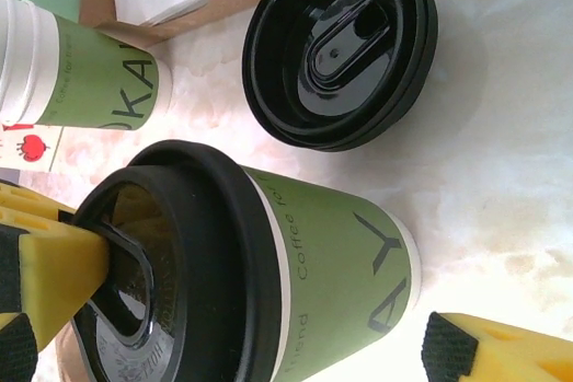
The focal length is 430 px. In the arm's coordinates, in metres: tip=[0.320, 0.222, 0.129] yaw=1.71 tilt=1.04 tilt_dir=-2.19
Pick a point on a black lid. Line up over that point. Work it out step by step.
Black lid: pixel (206, 288)
Spot straight below the gripper: (268, 328)
Gap right in the image ≈ -0.009 m
Gap up in the image ≈ 0.009 m
Image right, in the arm's axes = (cos(yaw), sin(yaw)) = (cos(1.71), sin(1.71)) = (-0.139, 0.990)
Image up, in the arm's axes = (-sin(yaw), cos(yaw)) = (-0.990, -0.139)
Move = gap right * image right + gap up * image up = -0.009 * (-0.139, 0.990) + 0.009 * (-0.990, -0.139) = (-0.008, -0.010) m
Goal = tip + move = (0.320, 0.222) + (-0.008, -0.010) = (0.312, 0.212) m
Distance to move = sqrt((-0.008)^2 + (-0.010)^2) = 0.013 m
Lined up already (within 0.02 m)? 0.013 < 0.02, so yes
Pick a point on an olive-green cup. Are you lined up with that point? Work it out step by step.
Olive-green cup: pixel (337, 277)
Spot straight below the gripper: (268, 328)
Gap right in the image ≈ -0.007 m (measured parallel to the ground, though from here the point appears right of the landing spot)
Gap up in the image ≈ 0.010 m
Image right, in the arm's axes = (cos(yaw), sin(yaw)) = (cos(1.71), sin(1.71)) = (-0.139, 0.990)
Image up, in the arm's axes = (-sin(yaw), cos(yaw)) = (-0.990, -0.139)
Move = gap right * image right + gap up * image up = -0.007 * (-0.139, 0.990) + 0.010 * (-0.990, -0.139) = (-0.009, -0.008) m
Goal = tip + move = (0.320, 0.222) + (-0.009, -0.008) = (0.311, 0.214) m
Distance to move = sqrt((-0.009)^2 + (-0.008)^2) = 0.012 m
Lined up (within 0.02 m)? 0.012 < 0.02, so yes
